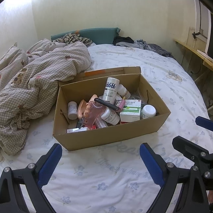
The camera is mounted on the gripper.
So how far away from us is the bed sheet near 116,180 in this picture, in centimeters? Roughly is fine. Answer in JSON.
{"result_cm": 20}
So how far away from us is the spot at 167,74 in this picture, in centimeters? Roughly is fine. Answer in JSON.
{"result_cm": 51}
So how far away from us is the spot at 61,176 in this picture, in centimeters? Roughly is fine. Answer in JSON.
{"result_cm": 20}
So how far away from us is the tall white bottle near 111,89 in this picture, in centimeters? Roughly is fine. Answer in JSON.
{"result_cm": 30}
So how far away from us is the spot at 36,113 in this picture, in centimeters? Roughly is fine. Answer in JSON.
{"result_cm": 29}
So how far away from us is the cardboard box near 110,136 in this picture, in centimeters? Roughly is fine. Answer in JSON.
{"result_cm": 23}
